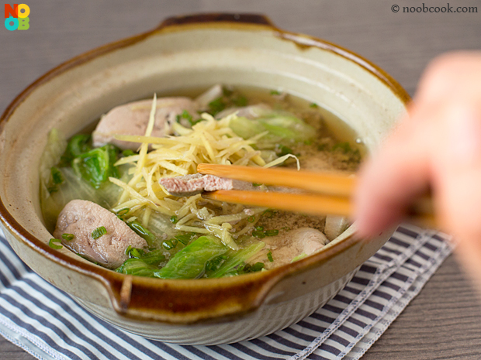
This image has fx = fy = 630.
what is distance of the pot handle seen at <216, 18> to the camera
Report lengths in inches. Digits only.
16
How long is it, the pot handle seen at <216, 18>? Report lengths in inches. Digits only.
3
